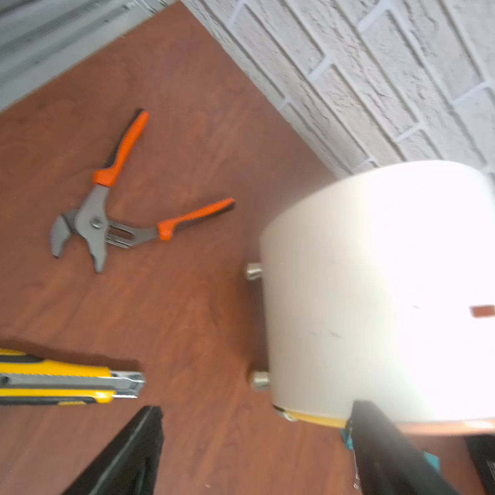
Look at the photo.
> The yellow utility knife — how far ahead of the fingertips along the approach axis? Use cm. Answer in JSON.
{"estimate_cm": 8.2}
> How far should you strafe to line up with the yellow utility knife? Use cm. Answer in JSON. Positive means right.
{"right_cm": -18.7}
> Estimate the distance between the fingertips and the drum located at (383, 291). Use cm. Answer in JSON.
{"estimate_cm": 13.2}
